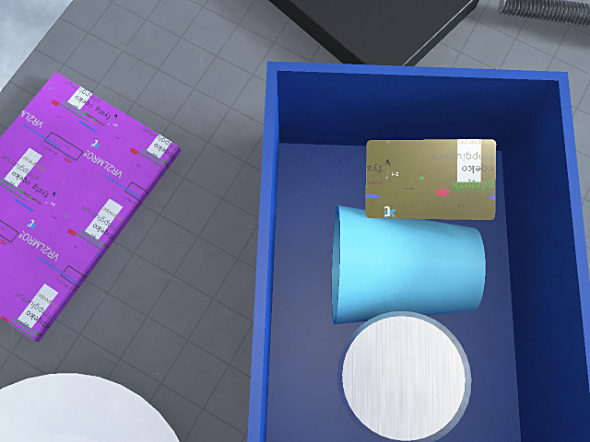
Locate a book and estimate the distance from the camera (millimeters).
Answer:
(67, 196), 506 millimeters

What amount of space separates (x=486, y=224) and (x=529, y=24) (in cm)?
19.8

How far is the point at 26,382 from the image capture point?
456mm

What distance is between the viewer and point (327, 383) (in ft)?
1.551

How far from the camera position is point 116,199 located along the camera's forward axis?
506 millimetres

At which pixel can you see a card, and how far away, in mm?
(430, 179), 427 mm

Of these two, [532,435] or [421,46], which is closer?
[532,435]

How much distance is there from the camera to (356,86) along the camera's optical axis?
0.434 meters

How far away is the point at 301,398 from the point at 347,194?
0.165 m

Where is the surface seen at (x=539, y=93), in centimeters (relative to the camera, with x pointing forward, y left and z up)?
(43.5, -16.9, 8.8)

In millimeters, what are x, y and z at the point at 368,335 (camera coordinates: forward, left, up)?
(413, -48, -75)

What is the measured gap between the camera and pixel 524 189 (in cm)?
47.4

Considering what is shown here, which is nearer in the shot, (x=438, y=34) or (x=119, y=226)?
(x=119, y=226)

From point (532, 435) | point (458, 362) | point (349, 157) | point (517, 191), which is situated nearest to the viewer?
point (458, 362)

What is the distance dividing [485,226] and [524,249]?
0.154 feet

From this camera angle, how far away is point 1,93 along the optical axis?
0.544 metres

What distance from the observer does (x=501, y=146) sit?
522 millimetres

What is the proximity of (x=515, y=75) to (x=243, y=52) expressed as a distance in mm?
243

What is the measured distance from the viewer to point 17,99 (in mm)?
542
